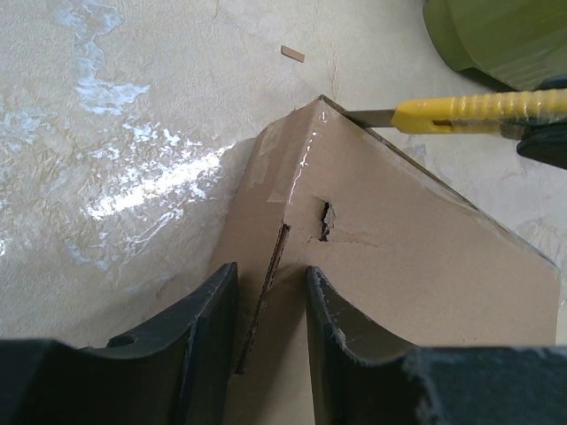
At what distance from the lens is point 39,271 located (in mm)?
148

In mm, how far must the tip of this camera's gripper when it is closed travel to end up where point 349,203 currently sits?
49

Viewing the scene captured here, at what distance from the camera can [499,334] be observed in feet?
0.732

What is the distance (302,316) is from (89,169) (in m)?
0.119

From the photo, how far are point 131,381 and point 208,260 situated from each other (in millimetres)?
143

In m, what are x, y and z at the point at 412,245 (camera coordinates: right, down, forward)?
(0.065, 0.016, 0.182)

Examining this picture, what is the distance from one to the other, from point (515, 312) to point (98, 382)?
267 millimetres

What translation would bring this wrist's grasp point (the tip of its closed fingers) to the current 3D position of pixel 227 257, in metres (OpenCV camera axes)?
(-0.023, -0.004, 0.024)

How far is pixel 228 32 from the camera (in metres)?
0.204

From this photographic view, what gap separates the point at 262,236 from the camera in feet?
0.493

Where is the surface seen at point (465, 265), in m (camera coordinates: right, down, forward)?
(0.106, 0.030, 0.206)

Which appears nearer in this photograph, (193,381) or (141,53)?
(193,381)

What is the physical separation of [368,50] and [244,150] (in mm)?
141

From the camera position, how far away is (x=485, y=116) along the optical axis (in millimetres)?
127

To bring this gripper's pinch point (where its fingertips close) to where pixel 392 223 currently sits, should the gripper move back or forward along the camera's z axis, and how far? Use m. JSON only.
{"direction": "forward", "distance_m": 0.027}

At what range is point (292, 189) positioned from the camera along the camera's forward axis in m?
0.147

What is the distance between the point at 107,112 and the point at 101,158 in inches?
0.93

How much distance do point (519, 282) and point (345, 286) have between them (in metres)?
0.159

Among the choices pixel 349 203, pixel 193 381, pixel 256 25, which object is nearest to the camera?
pixel 193 381

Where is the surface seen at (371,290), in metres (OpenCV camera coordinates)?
(0.040, 0.036, 0.166)

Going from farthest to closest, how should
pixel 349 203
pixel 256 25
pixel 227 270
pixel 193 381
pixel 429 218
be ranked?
pixel 256 25 → pixel 429 218 → pixel 349 203 → pixel 227 270 → pixel 193 381

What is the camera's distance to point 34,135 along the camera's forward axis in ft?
0.494

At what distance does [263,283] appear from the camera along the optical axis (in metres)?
0.136

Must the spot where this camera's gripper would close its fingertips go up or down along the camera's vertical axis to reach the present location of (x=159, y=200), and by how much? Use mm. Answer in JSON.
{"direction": "up", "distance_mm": 32}

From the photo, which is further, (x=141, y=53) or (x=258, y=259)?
(x=141, y=53)

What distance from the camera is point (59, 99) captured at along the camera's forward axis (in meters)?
0.156

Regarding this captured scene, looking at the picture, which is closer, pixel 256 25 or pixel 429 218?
pixel 429 218
